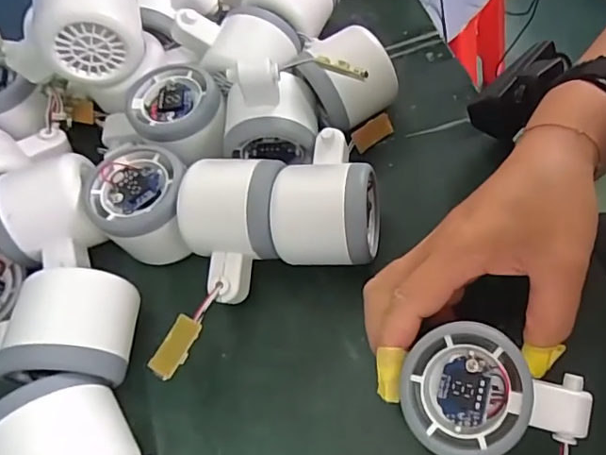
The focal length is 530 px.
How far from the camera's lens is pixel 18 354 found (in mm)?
284

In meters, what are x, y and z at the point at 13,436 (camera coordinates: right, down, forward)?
(-0.124, 0.092, 0.264)

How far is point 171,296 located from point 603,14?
1.217m

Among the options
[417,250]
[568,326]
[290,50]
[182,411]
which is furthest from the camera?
[290,50]

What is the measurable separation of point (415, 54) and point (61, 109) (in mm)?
256

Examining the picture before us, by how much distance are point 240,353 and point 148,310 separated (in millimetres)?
70

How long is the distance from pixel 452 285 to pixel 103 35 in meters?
0.254

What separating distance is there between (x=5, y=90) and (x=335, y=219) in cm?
25.2

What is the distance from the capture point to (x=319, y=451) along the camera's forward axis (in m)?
0.282

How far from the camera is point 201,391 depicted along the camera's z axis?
312 mm

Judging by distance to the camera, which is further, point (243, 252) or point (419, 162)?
point (419, 162)

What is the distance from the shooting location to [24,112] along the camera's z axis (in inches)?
15.70

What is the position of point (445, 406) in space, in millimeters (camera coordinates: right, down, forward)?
(65, 80, 231)

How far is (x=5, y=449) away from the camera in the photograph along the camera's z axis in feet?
0.860

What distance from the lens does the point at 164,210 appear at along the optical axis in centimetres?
31.9

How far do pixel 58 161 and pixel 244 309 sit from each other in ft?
0.468

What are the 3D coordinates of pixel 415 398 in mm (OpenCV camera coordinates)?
(52, 77, 234)

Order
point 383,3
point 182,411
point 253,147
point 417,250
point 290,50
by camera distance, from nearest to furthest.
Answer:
point 417,250 < point 182,411 < point 253,147 < point 290,50 < point 383,3

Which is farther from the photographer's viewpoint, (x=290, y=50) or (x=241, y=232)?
(x=290, y=50)

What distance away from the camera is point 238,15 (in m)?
0.370

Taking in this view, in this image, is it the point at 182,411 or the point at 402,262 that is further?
the point at 182,411

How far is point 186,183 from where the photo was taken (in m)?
0.321

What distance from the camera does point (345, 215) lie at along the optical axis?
0.299 m
